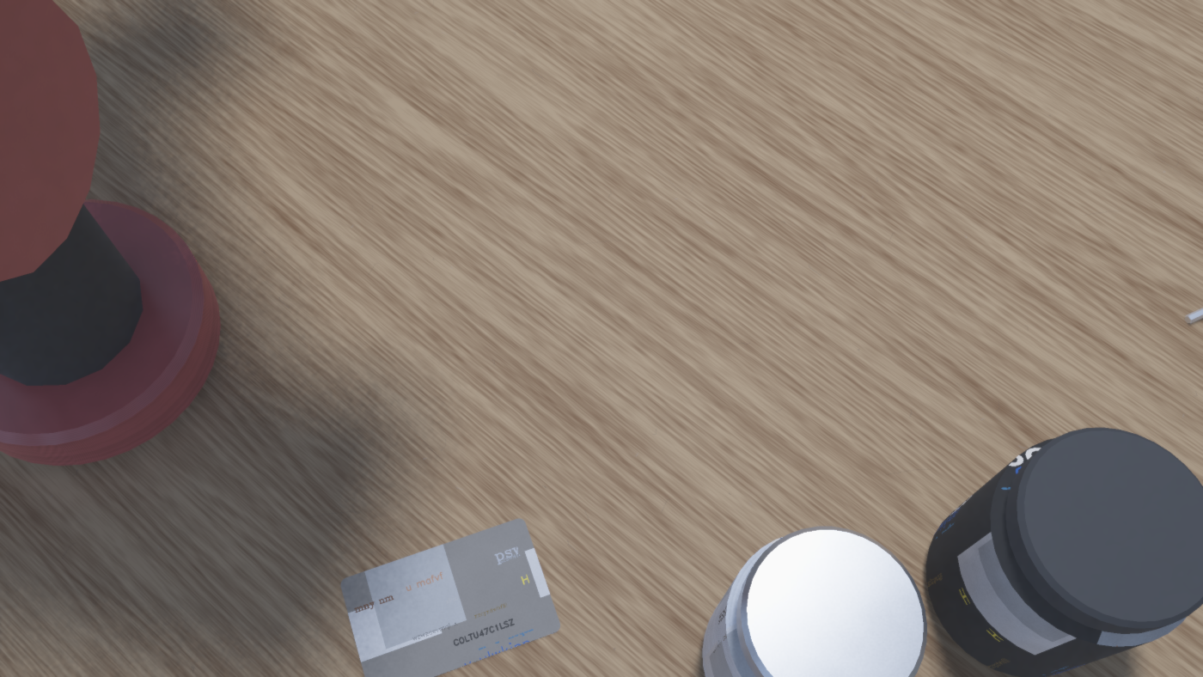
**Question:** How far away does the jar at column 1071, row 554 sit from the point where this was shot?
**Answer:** The camera is 38.8 centimeters from the jar at column 1071, row 554.

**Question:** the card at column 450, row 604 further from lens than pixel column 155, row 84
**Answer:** Nope

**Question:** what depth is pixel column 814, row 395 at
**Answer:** That's 52.6 centimeters.

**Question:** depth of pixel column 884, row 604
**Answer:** That's 38.5 centimeters.

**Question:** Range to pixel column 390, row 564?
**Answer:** That's 48.4 centimeters.

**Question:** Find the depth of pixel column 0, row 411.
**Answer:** 47.2 centimeters.

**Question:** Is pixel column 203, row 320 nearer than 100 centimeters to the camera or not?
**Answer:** Yep

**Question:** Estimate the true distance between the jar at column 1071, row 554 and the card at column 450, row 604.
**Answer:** Straight line: 25.4 centimeters.

